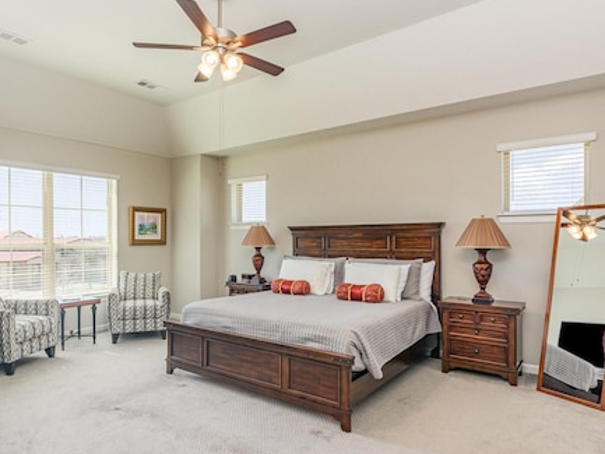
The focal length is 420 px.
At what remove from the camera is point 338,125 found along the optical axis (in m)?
5.17

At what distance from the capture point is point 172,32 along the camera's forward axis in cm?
412

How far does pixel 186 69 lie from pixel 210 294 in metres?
3.47

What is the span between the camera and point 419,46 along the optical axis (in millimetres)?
4156

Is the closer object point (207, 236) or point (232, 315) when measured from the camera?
point (232, 315)

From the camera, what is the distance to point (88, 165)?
234 inches

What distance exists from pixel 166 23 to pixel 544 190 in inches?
160

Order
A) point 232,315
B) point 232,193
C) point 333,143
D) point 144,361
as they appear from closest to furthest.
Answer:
point 232,315
point 144,361
point 333,143
point 232,193

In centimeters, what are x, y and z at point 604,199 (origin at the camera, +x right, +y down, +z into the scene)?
(280, -26, 417)

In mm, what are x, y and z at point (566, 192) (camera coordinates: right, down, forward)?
(2579, -340, 4374)

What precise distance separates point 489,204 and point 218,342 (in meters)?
3.18

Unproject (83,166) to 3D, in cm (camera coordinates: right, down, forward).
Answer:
(-316, -86, 587)

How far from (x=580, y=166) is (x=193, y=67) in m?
4.24

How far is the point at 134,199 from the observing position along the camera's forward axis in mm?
6560

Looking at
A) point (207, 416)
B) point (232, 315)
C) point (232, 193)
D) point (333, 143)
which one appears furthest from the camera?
point (232, 193)

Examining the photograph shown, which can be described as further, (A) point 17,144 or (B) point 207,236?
(B) point 207,236

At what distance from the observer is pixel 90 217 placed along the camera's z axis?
20.0 ft

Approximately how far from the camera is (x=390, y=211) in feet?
17.6

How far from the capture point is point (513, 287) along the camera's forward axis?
15.1 feet

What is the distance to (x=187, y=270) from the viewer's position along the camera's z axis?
682cm

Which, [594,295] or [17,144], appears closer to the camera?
[594,295]

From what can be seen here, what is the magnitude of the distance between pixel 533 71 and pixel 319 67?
2.09 metres

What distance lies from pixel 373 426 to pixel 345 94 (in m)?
3.45
